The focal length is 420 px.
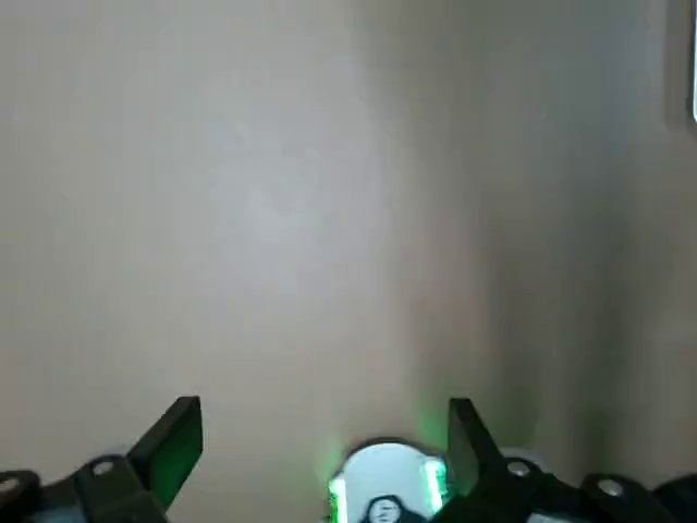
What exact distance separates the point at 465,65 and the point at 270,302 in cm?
36.7

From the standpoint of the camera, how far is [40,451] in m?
0.666

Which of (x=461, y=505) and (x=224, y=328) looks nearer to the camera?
(x=461, y=505)

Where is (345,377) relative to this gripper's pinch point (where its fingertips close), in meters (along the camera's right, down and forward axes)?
(0.002, 0.110, 0.463)

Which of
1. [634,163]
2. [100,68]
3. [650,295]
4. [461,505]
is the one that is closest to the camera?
[461,505]

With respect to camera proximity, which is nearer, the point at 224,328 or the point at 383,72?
the point at 383,72

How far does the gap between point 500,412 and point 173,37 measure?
2.165ft

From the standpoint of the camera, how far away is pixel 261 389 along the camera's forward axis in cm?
62.4

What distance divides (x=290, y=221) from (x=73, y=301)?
314mm

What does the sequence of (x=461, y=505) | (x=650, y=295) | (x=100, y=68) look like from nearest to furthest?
(x=461, y=505) → (x=100, y=68) → (x=650, y=295)

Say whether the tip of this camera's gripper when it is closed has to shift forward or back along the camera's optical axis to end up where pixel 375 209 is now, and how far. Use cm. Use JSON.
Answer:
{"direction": "forward", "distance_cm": 35.9}

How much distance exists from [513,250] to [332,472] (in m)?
0.462

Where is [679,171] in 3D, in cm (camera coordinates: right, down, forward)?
(39.7, -11.6, 50.5)

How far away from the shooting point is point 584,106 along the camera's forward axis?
471mm

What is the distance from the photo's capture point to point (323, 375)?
61.6cm

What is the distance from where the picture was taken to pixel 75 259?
532 mm

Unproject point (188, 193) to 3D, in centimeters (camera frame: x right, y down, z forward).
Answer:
(-19.2, -8.8, 50.2)

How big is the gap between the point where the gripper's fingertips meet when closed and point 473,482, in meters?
0.062

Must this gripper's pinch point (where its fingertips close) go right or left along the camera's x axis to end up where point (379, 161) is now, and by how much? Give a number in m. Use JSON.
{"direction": "right", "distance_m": 0.042}

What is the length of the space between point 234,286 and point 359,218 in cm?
18.7

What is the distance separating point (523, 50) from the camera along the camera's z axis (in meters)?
0.447

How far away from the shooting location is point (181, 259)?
536 millimetres

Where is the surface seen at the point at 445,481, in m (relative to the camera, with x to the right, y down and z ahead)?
(0.156, 0.349, 0.686)

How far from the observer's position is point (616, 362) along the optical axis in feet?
2.029

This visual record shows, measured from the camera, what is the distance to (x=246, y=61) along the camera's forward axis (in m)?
0.445

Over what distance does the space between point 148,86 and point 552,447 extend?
2.530 ft
